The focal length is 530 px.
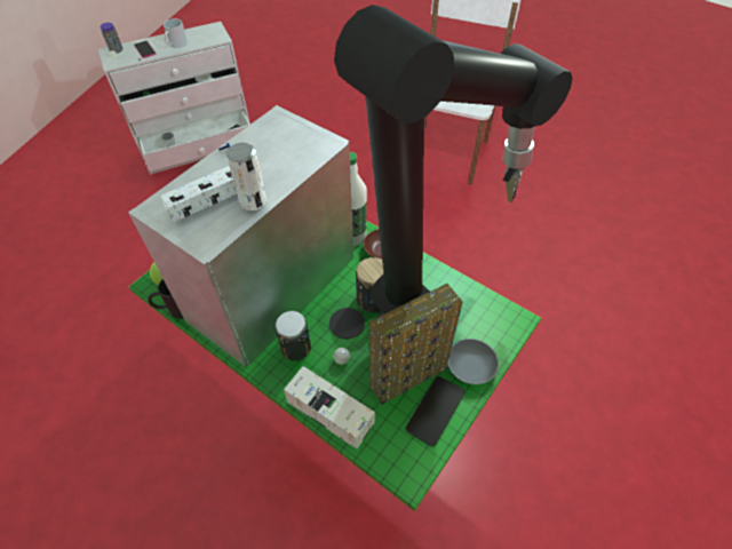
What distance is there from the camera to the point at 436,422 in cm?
121.1

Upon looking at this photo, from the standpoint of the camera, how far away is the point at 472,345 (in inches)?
51.96

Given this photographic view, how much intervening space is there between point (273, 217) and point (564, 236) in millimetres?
2021

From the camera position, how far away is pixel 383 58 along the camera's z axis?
653 mm

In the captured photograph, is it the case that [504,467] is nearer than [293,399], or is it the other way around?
[293,399]

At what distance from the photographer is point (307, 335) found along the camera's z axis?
1.262 meters

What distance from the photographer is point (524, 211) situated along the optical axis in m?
2.814

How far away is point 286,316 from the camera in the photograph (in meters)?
1.252

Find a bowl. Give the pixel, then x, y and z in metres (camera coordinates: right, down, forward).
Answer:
(472,360), at (0.263, 0.213, 1.308)

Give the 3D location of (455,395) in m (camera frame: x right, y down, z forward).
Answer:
(0.211, 0.284, 1.250)

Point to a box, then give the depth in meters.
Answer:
(329,406), 1.169 meters

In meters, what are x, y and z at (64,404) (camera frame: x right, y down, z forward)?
(-1.238, 0.533, 2.181)

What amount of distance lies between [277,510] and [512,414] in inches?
38.73

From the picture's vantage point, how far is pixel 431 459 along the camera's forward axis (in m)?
1.169

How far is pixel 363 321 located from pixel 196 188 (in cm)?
55.3

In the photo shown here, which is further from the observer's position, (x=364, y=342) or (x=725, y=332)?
(x=725, y=332)

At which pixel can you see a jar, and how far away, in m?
(293,335), 1.221 m

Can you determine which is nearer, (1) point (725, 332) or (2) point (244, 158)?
(2) point (244, 158)

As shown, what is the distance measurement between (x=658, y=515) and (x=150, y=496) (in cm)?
184.9

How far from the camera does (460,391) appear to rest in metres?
1.255
